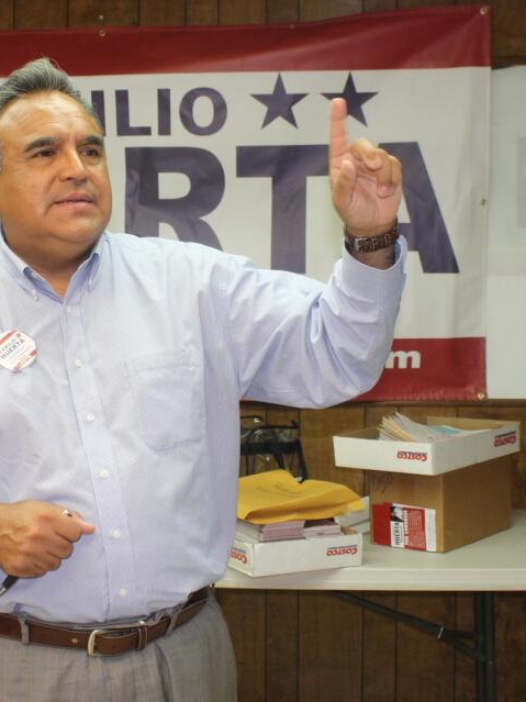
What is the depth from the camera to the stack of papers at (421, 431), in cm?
273.0
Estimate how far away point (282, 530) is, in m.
2.43
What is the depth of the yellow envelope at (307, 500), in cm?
247.5
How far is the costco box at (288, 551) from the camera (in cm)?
241.2
